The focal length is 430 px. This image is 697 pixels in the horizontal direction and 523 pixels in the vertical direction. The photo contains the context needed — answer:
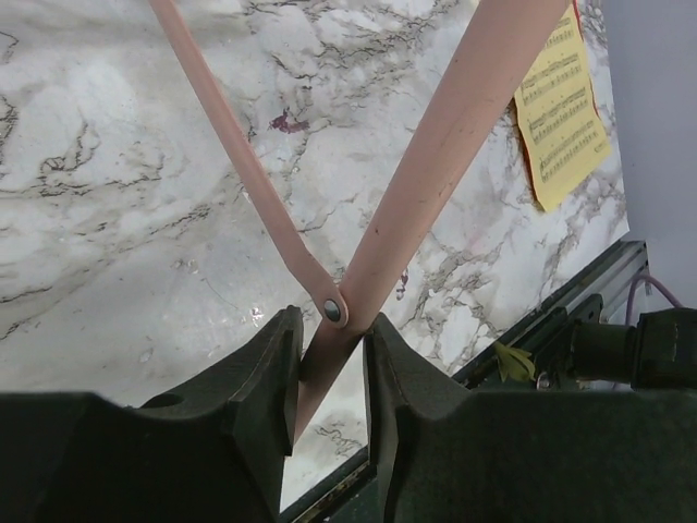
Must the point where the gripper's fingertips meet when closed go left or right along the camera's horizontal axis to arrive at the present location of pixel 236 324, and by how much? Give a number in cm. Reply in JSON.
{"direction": "left", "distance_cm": 5.3}

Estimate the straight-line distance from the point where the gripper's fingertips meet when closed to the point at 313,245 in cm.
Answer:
11.2

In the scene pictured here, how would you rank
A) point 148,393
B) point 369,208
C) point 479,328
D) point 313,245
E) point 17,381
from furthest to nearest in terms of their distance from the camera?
1. point 479,328
2. point 369,208
3. point 313,245
4. point 148,393
5. point 17,381

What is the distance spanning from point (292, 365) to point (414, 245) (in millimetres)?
48

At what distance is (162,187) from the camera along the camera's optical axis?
19.8 cm

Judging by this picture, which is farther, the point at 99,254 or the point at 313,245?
the point at 313,245

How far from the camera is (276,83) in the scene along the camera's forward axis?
0.239 metres

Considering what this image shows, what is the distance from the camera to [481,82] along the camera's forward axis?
82mm

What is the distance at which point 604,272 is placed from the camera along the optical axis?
575 mm

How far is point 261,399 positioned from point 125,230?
139mm

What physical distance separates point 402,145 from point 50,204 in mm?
220

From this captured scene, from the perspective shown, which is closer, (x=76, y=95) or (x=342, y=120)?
(x=76, y=95)

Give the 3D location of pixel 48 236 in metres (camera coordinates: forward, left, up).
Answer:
(0.168, 0.121, 0.012)

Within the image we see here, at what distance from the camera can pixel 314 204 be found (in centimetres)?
25.6

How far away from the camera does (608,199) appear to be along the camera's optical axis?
1.953ft

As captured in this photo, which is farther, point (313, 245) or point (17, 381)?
point (313, 245)

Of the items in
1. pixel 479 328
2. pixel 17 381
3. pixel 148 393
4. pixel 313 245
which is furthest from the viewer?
pixel 479 328

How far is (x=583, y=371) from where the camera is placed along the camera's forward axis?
460 millimetres

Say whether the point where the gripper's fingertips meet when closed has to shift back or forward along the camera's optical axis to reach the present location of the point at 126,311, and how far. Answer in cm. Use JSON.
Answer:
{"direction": "forward", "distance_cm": 3.8}

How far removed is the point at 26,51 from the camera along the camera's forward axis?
165 mm

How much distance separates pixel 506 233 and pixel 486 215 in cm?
3.9

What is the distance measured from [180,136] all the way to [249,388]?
16.3 cm

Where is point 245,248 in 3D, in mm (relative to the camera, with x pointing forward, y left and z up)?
(226, 56, 9)

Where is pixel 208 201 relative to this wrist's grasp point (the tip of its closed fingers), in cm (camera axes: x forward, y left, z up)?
(6.3, 6.5, 5.2)

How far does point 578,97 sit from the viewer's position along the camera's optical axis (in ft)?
1.702

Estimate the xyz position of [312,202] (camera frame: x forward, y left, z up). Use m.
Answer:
(0.255, 0.024, 0.038)

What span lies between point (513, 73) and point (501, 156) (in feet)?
1.129
